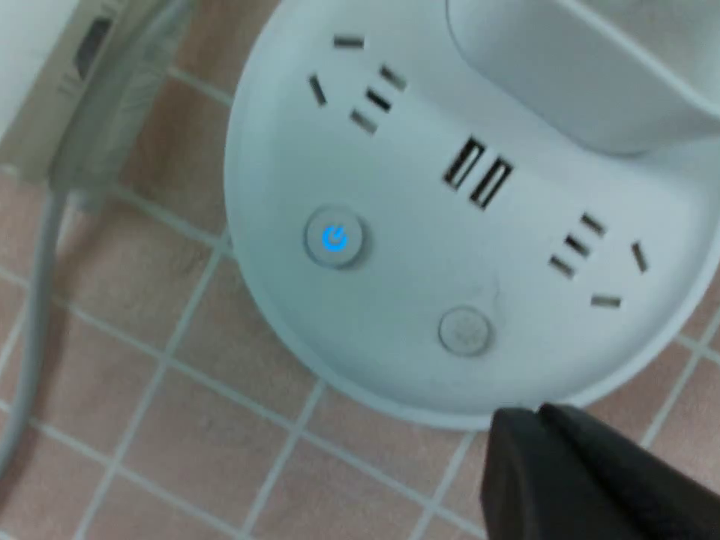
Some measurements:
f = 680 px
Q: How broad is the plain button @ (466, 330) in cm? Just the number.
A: 1.4
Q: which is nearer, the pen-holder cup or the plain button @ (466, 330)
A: pen-holder cup
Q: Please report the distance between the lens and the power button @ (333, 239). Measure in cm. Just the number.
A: 17.9
